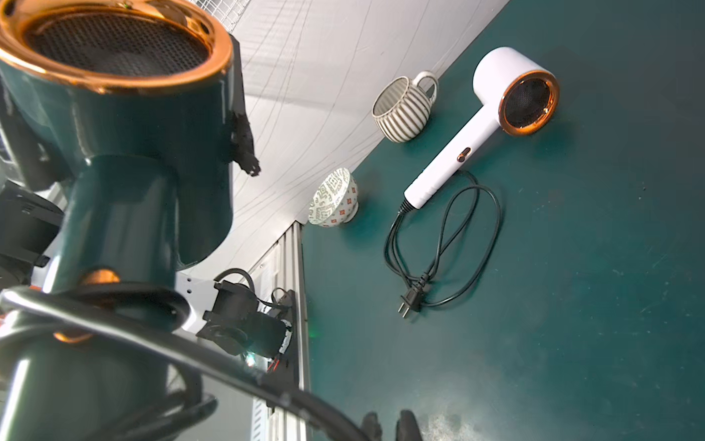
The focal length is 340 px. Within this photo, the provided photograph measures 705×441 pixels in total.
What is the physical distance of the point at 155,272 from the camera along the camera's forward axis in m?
0.12

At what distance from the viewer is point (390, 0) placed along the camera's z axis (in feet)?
2.13

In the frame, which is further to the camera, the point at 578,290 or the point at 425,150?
the point at 425,150

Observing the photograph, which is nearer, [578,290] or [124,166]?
[124,166]

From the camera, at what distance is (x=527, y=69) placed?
0.40m

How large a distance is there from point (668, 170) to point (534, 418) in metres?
0.24

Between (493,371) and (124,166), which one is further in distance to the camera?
(493,371)

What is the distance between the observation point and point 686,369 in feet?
0.70

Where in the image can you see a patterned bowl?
[334, 199]

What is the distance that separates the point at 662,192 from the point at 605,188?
0.156 ft

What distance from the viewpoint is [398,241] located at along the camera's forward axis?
0.53 m

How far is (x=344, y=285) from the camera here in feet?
1.87

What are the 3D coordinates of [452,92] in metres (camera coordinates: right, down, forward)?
(0.195, -0.226, 0.642)

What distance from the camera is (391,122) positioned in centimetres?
62.0

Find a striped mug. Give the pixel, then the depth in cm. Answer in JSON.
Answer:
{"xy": [405, 107], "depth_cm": 60.9}

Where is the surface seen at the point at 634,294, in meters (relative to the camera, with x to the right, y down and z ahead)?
(0.238, 0.058, 0.259)

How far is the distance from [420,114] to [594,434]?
0.52 metres

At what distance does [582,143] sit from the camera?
1.223ft

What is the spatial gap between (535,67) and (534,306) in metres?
0.27

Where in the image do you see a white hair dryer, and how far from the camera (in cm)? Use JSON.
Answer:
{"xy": [480, 121], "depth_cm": 46.1}
